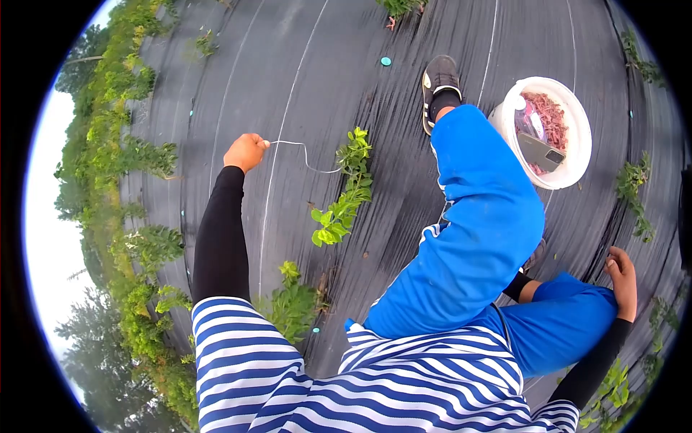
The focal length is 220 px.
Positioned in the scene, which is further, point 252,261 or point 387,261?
point 252,261

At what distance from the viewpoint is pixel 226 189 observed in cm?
30.6

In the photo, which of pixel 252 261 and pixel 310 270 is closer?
pixel 310 270

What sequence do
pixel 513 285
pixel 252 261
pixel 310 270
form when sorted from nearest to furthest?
pixel 513 285
pixel 310 270
pixel 252 261

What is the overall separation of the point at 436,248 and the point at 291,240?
63.6 cm

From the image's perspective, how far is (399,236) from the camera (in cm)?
69.0

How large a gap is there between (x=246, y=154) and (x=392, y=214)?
1.495 ft

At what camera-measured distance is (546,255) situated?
20.93 inches

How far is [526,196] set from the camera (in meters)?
0.190

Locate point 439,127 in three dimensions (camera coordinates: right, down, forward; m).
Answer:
(0.140, -0.167, 0.352)

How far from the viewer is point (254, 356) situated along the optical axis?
0.631 ft

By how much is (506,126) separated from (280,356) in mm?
535

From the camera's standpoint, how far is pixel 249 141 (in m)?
0.374

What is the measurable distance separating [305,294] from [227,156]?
449 millimetres

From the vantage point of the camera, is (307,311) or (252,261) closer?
(307,311)

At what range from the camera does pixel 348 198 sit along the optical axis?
1.642 feet

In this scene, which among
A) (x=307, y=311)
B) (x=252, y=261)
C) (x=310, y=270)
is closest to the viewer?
(x=307, y=311)

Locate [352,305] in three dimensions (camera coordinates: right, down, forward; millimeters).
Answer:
(-30, 325, 809)

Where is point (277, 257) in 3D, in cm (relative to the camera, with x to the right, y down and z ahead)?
(-34.1, 14.9, 85.7)

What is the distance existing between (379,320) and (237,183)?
35.3cm

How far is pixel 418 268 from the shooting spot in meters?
0.307

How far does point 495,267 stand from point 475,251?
32 millimetres

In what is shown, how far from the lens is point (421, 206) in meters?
0.651
